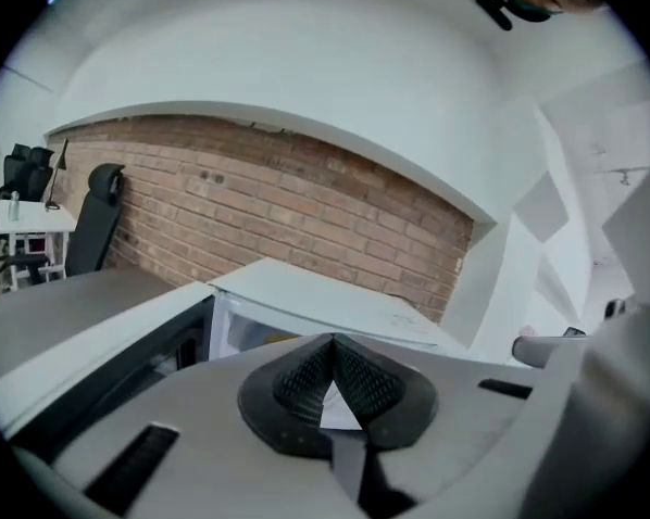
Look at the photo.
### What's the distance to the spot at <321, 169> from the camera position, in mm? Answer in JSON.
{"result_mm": 527}

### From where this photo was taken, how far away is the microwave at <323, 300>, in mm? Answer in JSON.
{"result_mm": 269}

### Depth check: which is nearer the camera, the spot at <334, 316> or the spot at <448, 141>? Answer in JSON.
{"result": "spot at <334, 316>"}

